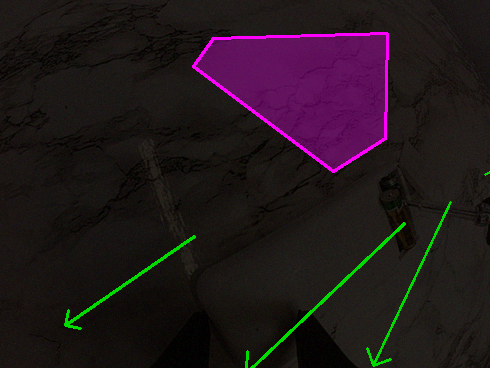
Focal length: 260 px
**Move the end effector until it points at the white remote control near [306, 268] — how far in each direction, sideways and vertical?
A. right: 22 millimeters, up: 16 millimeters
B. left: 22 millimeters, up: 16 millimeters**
A

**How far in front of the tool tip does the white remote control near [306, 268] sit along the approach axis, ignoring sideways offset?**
15 millimeters

